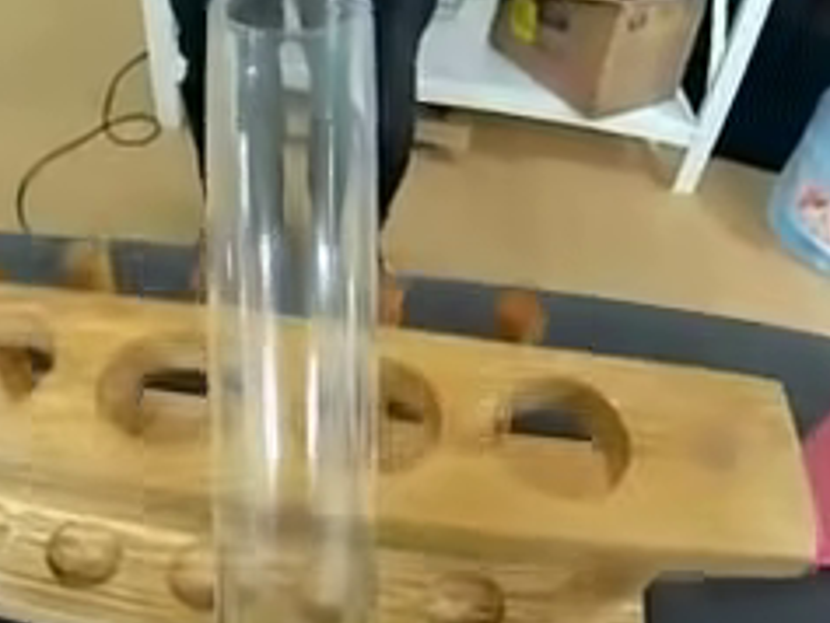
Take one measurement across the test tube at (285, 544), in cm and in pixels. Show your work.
Physical size ≈ 2.0 cm
Edges: (215, 544), (372, 544)
Apparent size = 372 - 215 = 157 px
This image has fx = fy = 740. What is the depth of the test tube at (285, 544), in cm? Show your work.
Depth = focal length * physical size / apparent size = 740 * 2.0 / 157 = 9.4 cm
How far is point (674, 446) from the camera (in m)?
0.104
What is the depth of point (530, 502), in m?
0.099
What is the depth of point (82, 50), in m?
1.717
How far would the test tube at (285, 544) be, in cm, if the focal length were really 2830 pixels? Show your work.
Depth = focal length * physical size / apparent size = 2830 * 2.0 / 157 = 36.1 cm
